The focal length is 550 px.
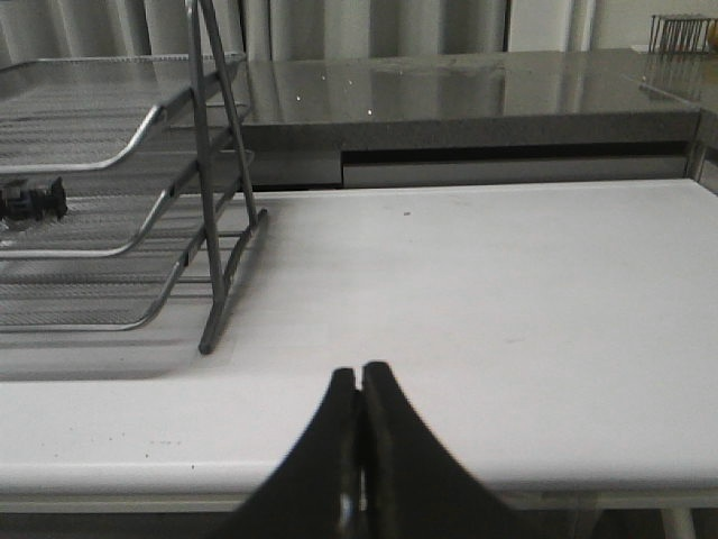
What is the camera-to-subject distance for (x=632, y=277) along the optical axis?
51.4cm

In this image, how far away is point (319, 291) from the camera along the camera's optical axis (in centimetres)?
51.1

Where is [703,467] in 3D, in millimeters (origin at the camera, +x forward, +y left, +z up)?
(322, -202, -122)

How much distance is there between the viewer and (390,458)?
0.255 feet

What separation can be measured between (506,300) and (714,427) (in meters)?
0.179

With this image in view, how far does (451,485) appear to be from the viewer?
0.070 m

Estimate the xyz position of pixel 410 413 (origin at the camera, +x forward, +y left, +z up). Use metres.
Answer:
(0.090, -0.009, -0.026)

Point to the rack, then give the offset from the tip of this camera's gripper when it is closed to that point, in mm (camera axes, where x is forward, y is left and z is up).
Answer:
(213, 213), offset (339, 120, 67)

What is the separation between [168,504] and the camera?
0.339m

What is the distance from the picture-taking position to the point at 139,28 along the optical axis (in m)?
1.232

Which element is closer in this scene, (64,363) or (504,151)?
(64,363)

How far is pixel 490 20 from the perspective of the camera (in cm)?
119.2

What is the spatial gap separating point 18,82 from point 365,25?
0.696m

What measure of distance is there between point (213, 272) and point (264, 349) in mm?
82

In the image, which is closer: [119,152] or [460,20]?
[119,152]

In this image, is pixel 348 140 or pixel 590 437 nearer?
pixel 590 437

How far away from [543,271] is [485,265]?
0.178 feet

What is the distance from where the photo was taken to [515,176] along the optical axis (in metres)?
0.730
